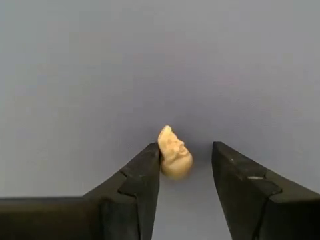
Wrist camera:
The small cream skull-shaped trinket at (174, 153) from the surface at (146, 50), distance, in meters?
Approx. 0.049m

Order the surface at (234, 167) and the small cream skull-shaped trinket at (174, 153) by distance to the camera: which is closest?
The surface at (234, 167)

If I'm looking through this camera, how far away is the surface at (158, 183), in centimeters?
Approx. 10.0cm

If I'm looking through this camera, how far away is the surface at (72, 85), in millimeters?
Approx. 105mm

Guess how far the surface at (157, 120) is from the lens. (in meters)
Approx. 0.107m

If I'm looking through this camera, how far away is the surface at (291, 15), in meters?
Approx. 0.096m

